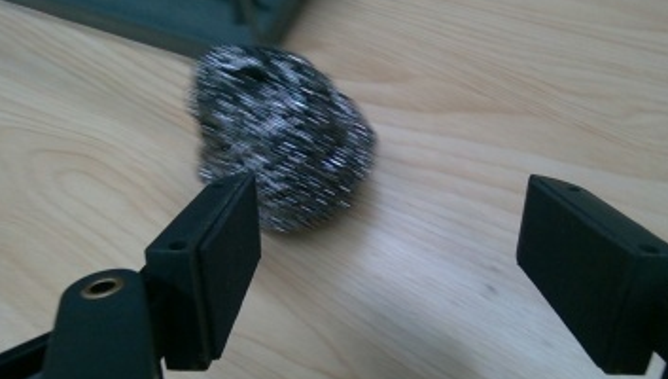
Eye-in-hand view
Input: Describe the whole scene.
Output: A gripper with two open black jaws is seen over a light wood-grain surface. A tangled, silvery metal scourer lies near the left jaw, slightly blurred. Part of a dark, flat object with a raised edge is visible at the top left.
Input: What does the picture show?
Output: A ball of shiny metal scouring wire sits on a light wooden surface, with a gripper's two black jaws in the foreground.
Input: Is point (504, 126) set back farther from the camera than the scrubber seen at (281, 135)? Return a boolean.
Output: True
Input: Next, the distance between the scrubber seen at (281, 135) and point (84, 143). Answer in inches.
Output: Just about 4.4 inches.
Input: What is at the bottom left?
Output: A black gripper jaw
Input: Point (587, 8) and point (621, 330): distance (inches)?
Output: About 8.6 inches.
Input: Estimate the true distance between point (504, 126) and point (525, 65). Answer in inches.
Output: It's about 1.7 inches.
